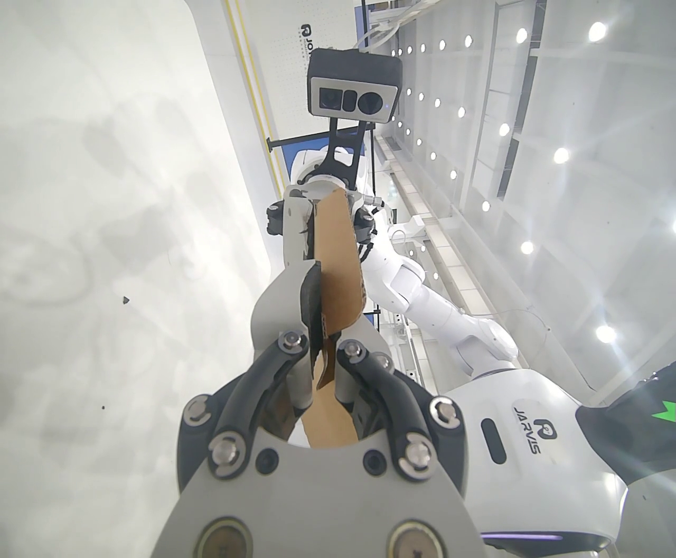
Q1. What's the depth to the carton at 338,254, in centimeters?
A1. Approximately 12.2 cm.

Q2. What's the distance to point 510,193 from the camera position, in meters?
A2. Approximately 4.532 m.

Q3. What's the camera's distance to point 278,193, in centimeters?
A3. Approximately 309.4 cm.

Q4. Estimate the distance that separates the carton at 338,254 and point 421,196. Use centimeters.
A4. Approximately 788.6 cm.

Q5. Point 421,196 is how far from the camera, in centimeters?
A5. Approximately 708.3 cm.

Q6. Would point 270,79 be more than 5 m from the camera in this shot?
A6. No.

